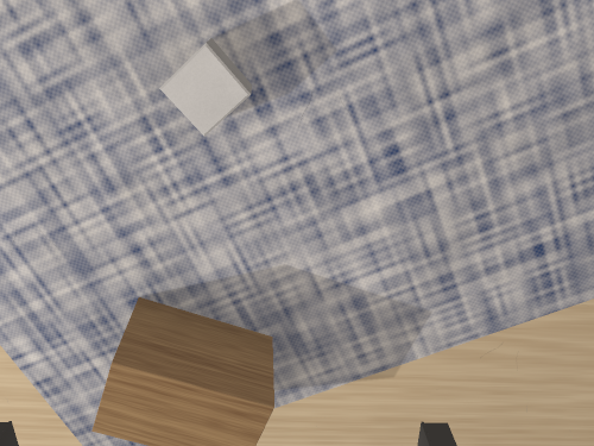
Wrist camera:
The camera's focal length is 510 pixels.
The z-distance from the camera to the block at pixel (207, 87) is 9.3 in.
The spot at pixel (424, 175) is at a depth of 11.5 in.
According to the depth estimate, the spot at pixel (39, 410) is 13.6 in from the camera.
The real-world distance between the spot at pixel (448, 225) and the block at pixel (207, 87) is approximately 6.3 in.
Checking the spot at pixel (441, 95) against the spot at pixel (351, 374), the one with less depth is the spot at pixel (441, 95).
